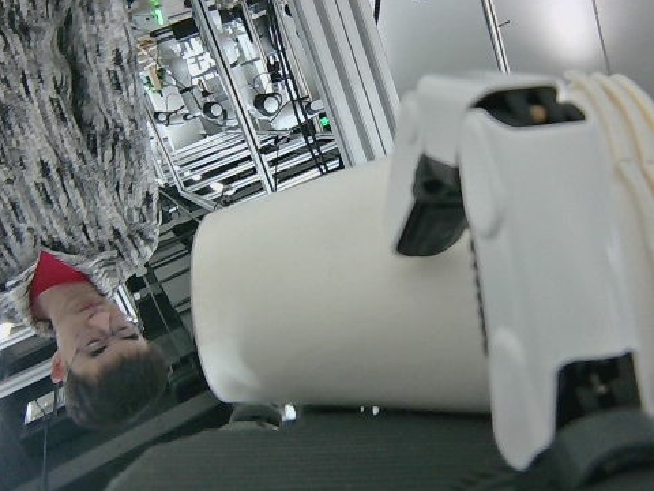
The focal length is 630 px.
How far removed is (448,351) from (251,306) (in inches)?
1.91

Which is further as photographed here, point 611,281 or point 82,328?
point 82,328

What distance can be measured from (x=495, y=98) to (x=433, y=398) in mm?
63

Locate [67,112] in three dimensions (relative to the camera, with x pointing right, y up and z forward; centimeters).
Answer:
(-43.3, 22.2, 106.7)

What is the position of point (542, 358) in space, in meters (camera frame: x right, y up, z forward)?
(0.026, -0.014, 0.076)

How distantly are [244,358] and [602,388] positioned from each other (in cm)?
8.7

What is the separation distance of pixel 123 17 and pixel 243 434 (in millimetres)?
1086

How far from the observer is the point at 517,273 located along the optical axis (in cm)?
7.8

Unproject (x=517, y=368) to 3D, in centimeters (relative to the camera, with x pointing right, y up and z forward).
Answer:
(2.4, -1.6, 7.9)

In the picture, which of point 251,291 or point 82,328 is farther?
point 82,328

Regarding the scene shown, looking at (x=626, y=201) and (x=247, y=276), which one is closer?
(x=626, y=201)

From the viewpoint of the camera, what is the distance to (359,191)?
0.136 meters

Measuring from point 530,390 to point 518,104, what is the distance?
0.039 metres

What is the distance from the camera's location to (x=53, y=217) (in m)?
1.099

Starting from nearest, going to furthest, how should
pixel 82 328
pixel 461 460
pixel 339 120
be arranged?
pixel 461 460
pixel 339 120
pixel 82 328

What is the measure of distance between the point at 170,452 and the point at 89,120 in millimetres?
1088

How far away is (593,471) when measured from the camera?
0.234 ft

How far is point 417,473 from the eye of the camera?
0.300 ft

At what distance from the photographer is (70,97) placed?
106.9 cm

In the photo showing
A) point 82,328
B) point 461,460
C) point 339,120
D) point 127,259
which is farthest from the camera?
point 127,259

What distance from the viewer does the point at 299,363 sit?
13.9 centimetres

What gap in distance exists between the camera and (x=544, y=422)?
76 millimetres

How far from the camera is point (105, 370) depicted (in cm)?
99.0
